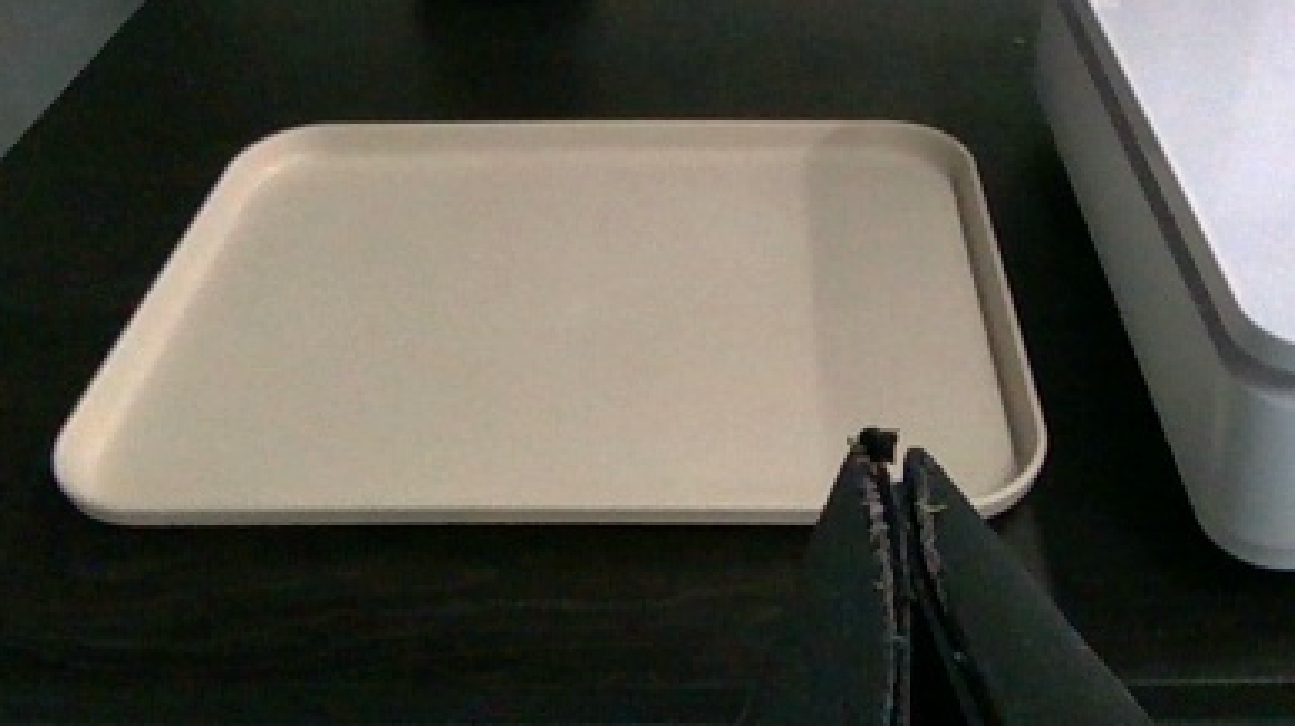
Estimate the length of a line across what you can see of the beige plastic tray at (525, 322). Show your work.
Actual size: about 30.0 cm
Opposite edges: (128, 325), (1011, 320)
Size in the image = sqrt((1011 - 128)^2 + (325 - 320)^2) = 883 px
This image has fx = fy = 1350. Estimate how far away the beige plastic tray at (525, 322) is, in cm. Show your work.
Distance = focal length * actual size / size in the image = 1350 * 30.0 / 883 = 45.9 cm
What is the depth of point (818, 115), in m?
0.595
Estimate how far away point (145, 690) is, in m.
0.353
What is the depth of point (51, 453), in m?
0.424
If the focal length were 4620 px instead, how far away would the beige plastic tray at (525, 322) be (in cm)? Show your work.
Distance = focal length * actual size / size in the image = 4620 * 30.0 / 883 = 157.0 cm
